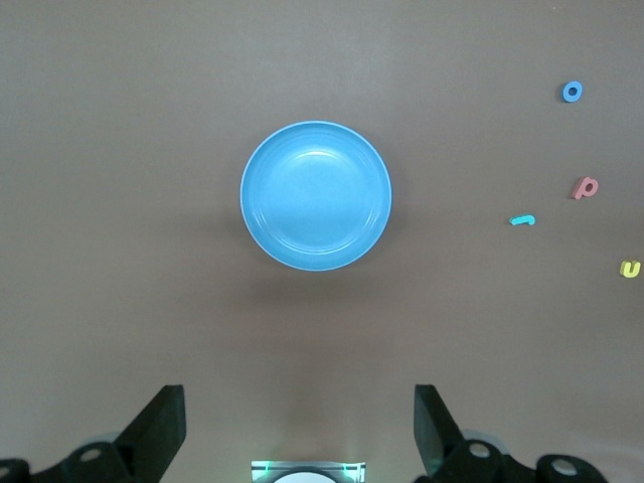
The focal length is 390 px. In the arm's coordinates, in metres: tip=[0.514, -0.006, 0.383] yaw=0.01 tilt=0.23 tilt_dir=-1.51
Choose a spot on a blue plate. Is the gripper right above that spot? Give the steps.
Blue plate: at (316, 185)
Going straight down, the gripper lands at: (313, 204)
Offset right in the picture ≈ 0.004 m
Offset up in the picture ≈ 0.025 m
Picture right, in the arm's axes = (cos(yaw), sin(yaw)) = (cos(0.01), sin(0.01)) = (1.000, 0.010)
Picture up, in the arm's axes = (-sin(yaw), cos(yaw)) = (-0.010, 1.000)
Move = offset right × picture right + offset up × picture up = 0.004 × (1.000, 0.010) + 0.025 × (-0.010, 1.000) = (0.004, 0.025) m
New position = tip + move = (0.514, -0.006) + (0.004, 0.025) = (0.518, 0.019) m
Length of the move = √(0.004² + 0.025²) = 0.025 m
Lined up (within 0.02 m)? 0.025 ≥ 0.02, so no
